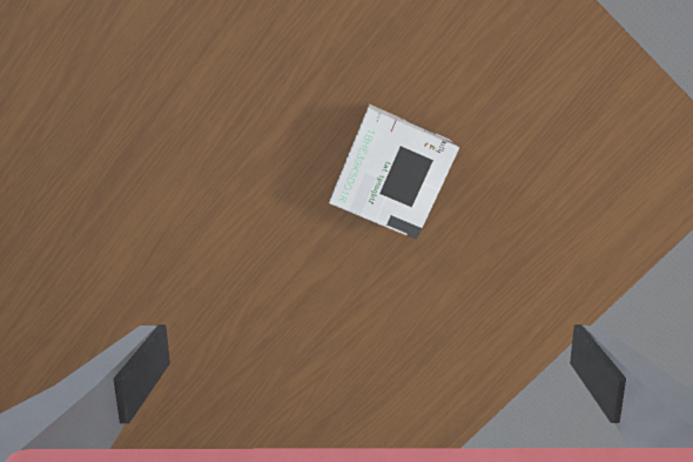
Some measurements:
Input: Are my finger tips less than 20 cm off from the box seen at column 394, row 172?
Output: No.
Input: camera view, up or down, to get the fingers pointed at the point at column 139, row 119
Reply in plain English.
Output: As shown by the wrist cam, the gripper reaches the point at column 139, row 119 in aim by moving up.
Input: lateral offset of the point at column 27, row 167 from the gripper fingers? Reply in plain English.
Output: Lining my fingers up with the point at column 27, row 167 takes a sideways move of 26.7 cm left.
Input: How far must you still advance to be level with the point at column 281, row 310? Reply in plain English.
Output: Projected onto the approach axis, the distance from the fingertips to the point at column 281, row 310 comes to 31.6 cm.
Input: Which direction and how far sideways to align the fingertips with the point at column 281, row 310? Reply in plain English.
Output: Taken left-right from the claw, the point at column 281, row 310 is located 7.5 cm left.
